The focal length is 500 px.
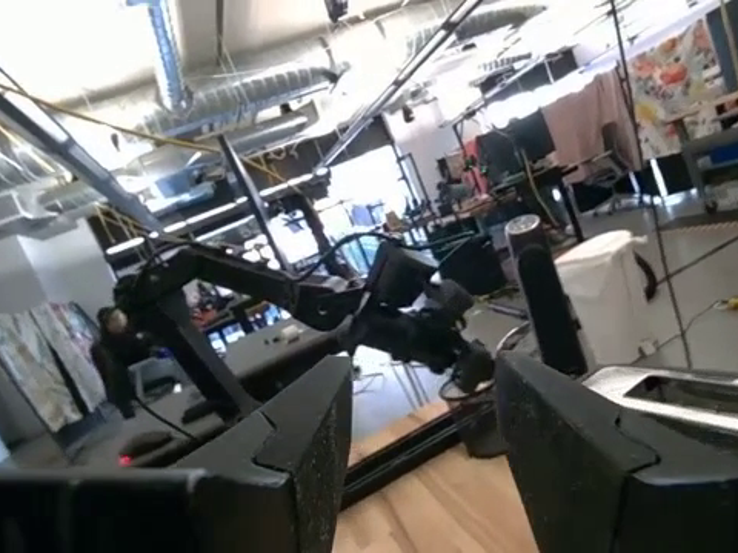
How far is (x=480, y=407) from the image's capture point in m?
0.739

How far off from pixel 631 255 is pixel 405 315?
231.3 centimetres

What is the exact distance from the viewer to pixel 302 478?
0.068 meters

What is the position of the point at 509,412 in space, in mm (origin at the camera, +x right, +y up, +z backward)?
(28, -27, -97)

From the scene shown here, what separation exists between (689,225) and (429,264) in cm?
466.3

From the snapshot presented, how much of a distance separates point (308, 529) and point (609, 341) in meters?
2.751

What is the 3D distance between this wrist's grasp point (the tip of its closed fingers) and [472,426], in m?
0.663

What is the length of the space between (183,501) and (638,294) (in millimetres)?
2910

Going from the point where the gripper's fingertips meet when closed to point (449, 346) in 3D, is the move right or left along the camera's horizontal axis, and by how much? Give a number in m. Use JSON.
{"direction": "right", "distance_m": 0.089}

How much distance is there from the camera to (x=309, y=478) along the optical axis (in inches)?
2.89

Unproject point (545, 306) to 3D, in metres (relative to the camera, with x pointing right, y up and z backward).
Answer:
(0.586, -0.100, -1.633)

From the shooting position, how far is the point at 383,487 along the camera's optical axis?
714 millimetres

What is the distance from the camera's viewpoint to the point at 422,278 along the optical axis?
58.8 centimetres

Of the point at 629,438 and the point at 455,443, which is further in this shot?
the point at 455,443

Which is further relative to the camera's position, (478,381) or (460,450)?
(460,450)

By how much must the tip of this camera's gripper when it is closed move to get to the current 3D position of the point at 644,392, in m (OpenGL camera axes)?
(0.189, -0.066, -0.247)

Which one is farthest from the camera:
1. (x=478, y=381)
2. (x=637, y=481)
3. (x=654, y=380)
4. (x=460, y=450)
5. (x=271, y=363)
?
(x=271, y=363)

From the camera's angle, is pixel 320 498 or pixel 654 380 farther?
pixel 654 380

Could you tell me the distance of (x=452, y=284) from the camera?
2.095ft

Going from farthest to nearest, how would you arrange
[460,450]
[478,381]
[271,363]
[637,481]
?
[271,363]
[460,450]
[478,381]
[637,481]

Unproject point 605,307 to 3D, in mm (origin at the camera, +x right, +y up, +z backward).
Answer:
(1191, -159, -2462)

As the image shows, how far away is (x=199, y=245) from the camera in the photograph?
0.645 m

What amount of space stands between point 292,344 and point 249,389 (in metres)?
0.146

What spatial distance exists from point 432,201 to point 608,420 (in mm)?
5569

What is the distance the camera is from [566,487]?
75 millimetres

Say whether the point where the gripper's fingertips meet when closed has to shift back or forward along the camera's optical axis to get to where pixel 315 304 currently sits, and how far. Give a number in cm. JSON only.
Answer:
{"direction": "forward", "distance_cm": 50.2}

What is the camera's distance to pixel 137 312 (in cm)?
64.1
